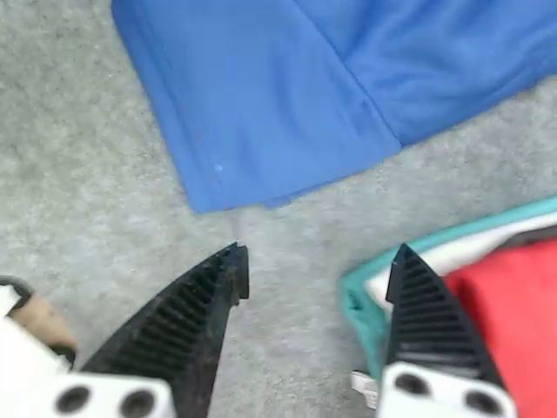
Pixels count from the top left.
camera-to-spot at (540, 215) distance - 19.7cm
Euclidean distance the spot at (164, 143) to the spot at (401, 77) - 11.2cm
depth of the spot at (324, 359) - 25.0cm
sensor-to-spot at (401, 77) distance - 17.8cm
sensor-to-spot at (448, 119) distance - 18.6cm
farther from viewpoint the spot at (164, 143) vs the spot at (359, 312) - the spot at (359, 312)
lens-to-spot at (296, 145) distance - 18.9cm
